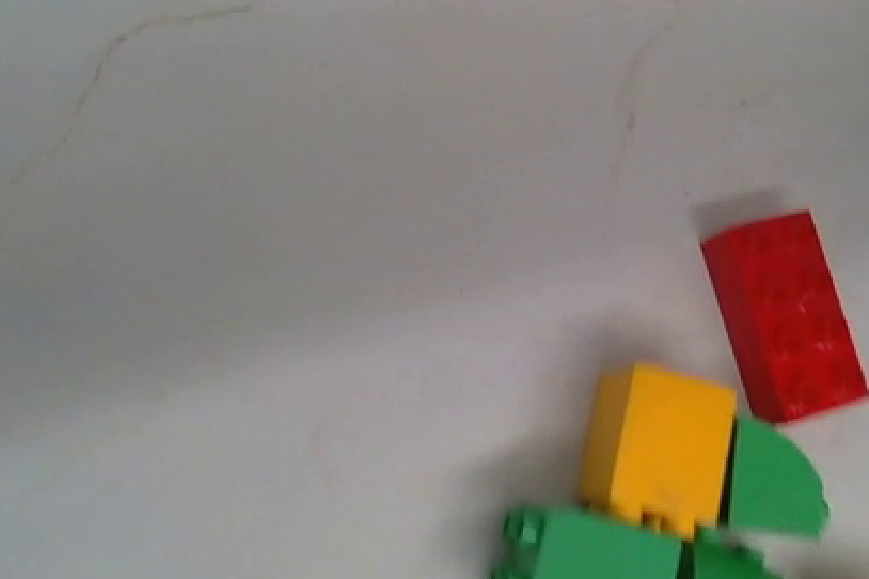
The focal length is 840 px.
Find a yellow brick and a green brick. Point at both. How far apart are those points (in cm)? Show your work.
Yellow brick: pixel (656, 447), depth ~ 22.8 cm
Green brick: pixel (586, 575), depth ~ 21.7 cm
Offset in the image plane ~ 3.7 cm
Depth offset = 22.8 - 21.7 = 1.1 cm
Distance = sqrt(offset in the image plane**2 + depth offset**2) = sqrt(3.7**2 + 1.1**2) = 3.9 cm
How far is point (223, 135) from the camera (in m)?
0.245
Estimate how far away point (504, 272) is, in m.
0.260
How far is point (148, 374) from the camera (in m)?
0.228
